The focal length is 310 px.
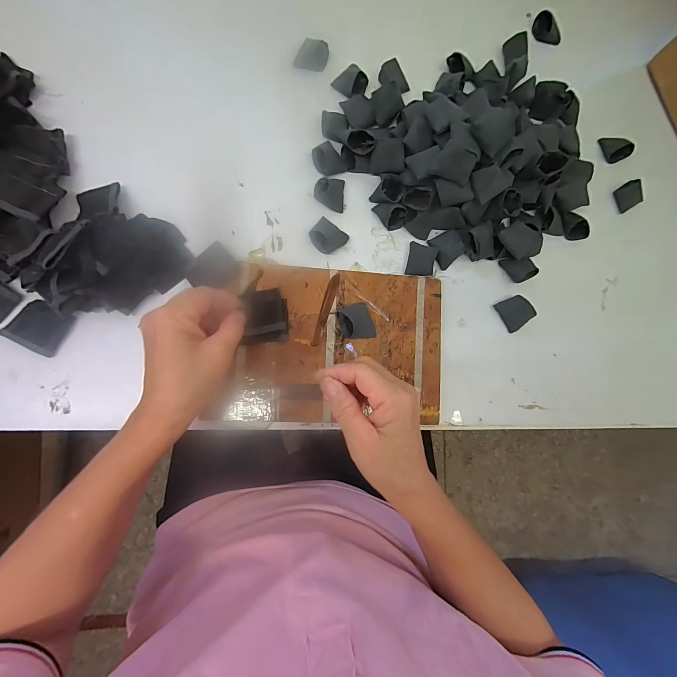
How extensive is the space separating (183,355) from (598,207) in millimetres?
562

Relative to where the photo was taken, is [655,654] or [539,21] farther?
[655,654]

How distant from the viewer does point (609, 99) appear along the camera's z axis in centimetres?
46.0

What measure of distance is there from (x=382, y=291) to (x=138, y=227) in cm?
27.5

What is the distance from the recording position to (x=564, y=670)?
22.5cm

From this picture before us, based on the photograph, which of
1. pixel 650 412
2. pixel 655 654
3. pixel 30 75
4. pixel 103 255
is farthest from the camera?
pixel 655 654

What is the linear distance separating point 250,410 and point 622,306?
0.508 metres

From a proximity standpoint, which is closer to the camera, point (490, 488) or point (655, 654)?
point (655, 654)

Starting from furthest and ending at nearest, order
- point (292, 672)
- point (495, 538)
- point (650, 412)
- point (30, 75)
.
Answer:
point (495, 538) > point (650, 412) > point (30, 75) > point (292, 672)

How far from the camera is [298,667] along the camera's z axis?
7.21 inches

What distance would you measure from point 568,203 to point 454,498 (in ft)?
3.448

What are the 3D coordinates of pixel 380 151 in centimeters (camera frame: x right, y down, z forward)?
(5.0, -22.4, 37.2)

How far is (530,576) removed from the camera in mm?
1005

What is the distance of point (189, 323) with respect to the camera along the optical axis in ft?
0.756

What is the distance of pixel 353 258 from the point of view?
15.12 inches

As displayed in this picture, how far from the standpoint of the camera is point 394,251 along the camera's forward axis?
0.393 metres

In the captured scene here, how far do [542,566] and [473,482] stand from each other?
328mm

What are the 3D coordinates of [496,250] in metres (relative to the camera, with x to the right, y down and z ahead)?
(0.197, -0.110, 0.387)

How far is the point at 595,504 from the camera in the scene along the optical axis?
120.0cm

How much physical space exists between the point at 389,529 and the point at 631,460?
57.15 inches

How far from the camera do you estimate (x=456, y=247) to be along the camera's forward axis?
0.386 m

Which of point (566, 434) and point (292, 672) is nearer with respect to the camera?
point (292, 672)

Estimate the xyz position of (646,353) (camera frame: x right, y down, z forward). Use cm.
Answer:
(41.9, 2.0, 42.2)
